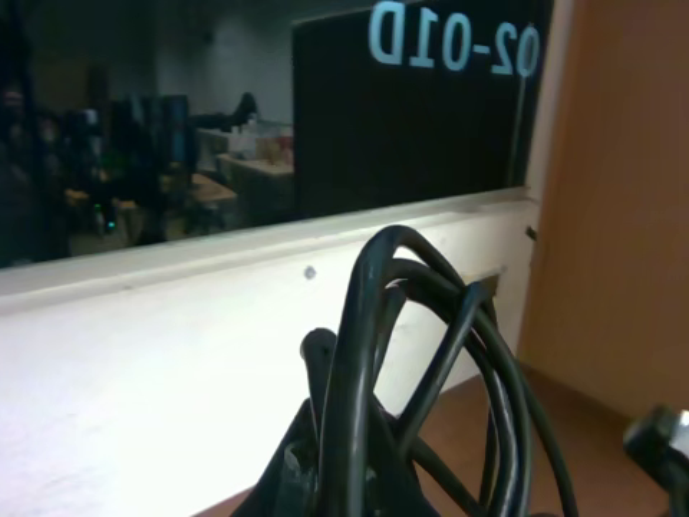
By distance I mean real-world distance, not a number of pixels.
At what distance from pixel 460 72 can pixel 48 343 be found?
71.8 cm

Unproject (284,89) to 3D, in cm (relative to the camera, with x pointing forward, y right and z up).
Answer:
(60.9, -7.8, 22.0)

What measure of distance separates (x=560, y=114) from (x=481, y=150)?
7.10 inches

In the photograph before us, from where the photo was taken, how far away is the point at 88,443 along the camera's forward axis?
53.8 cm

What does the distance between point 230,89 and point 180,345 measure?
1.043 feet

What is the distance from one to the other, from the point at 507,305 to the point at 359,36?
2.060ft

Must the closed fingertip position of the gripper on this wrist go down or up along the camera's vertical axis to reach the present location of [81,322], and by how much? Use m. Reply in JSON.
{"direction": "down", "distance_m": 0.034}

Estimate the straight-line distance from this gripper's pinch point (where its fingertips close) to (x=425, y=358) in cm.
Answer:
81.9

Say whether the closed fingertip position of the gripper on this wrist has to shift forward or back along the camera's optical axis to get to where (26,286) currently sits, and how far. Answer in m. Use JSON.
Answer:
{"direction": "forward", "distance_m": 0.374}

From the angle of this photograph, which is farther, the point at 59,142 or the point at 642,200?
the point at 642,200

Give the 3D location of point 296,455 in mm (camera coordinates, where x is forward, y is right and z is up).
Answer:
(69, -7, -29)

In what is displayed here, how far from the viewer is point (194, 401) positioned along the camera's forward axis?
0.608m

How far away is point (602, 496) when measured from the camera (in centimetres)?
71.4

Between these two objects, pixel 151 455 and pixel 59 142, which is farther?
pixel 151 455

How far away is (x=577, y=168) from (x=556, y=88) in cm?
16.5

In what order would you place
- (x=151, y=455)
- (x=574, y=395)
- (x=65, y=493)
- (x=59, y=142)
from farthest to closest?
(x=574, y=395) > (x=151, y=455) > (x=65, y=493) > (x=59, y=142)

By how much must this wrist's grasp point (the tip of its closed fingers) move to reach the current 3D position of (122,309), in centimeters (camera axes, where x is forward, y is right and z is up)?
(42.4, -24.7, -2.3)

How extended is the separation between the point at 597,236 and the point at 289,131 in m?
0.637

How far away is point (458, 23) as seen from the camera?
75.3cm

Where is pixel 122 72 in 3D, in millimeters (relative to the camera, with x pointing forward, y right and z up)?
(494, -236, 198)

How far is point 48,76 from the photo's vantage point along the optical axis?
456 millimetres

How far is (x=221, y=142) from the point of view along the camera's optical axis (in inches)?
22.85

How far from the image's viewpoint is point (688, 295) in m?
0.789

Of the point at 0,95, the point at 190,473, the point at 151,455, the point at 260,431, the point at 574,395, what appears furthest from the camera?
the point at 574,395

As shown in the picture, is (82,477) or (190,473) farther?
(190,473)

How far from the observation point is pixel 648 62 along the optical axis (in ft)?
2.540

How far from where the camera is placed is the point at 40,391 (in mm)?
491
